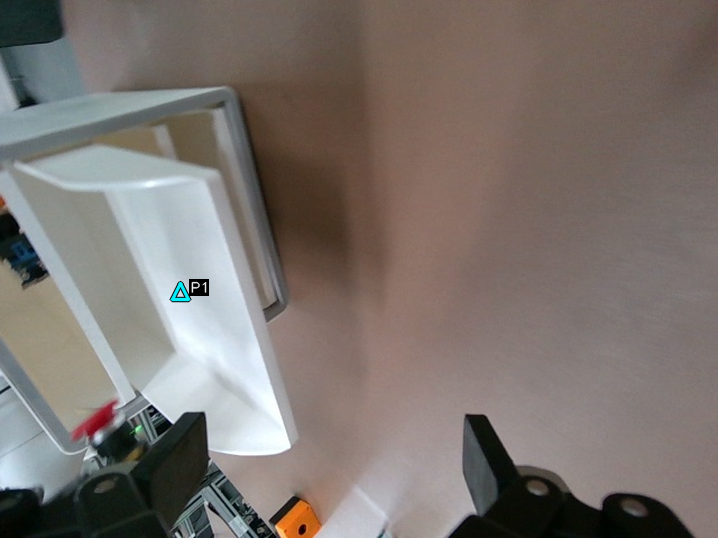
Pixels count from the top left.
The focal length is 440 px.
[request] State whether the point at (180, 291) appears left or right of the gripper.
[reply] left
